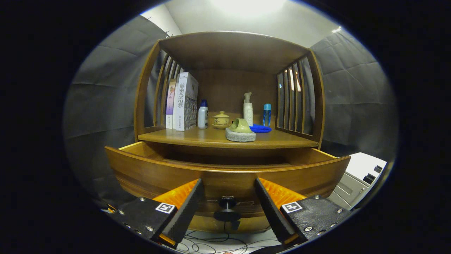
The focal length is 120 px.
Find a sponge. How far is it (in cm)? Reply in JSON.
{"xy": [238, 137], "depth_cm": 27.4}
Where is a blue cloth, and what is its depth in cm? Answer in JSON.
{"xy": [257, 128], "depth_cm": 43.8}
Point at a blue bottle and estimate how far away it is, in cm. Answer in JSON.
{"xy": [266, 107], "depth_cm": 48.9}
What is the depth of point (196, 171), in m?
0.142
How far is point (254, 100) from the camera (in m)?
0.583
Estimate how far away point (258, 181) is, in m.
0.131
